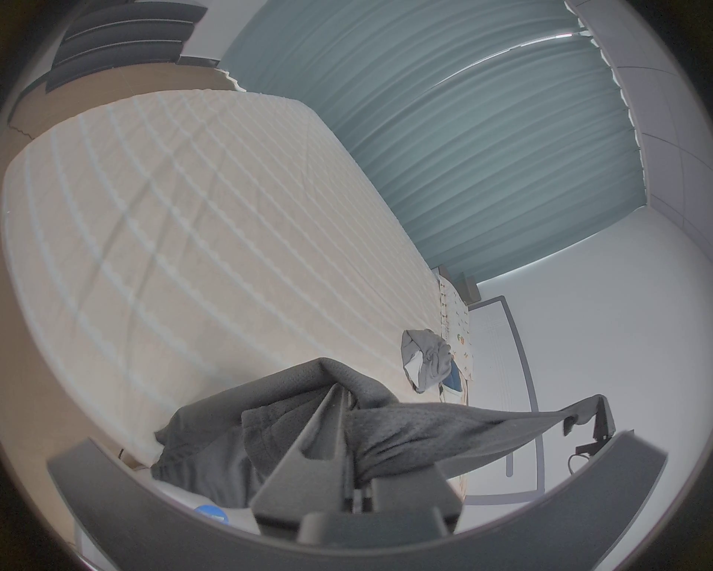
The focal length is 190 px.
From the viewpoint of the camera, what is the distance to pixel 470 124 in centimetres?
96.7

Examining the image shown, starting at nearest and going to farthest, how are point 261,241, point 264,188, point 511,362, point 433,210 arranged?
1. point 261,241
2. point 264,188
3. point 511,362
4. point 433,210

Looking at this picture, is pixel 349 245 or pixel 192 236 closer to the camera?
pixel 192 236

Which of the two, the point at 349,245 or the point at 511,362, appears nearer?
the point at 349,245

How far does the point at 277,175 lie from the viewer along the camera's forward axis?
0.495 m

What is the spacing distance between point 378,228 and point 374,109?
99.3 cm

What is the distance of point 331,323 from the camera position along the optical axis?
0.459 metres

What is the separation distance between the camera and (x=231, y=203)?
35.2 cm

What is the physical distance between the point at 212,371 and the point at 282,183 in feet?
1.633

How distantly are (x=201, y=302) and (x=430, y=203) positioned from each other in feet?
5.241

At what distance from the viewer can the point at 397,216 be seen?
1562 millimetres

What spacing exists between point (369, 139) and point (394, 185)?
405 mm

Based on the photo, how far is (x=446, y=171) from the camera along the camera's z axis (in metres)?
1.233

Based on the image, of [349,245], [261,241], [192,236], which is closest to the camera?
[192,236]

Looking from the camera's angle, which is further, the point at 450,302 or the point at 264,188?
the point at 450,302

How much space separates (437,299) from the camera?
1282mm

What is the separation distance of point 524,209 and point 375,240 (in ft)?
4.579

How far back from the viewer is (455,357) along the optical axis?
1042 millimetres

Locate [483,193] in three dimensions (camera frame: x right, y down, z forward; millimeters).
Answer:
(994, -709, 1238)

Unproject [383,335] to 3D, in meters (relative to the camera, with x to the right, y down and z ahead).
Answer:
(0.091, 0.166, 0.612)

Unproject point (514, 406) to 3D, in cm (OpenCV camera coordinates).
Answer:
(92.2, 70.5, 79.5)

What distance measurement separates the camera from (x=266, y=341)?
0.322 metres

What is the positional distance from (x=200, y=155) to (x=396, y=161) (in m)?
1.347
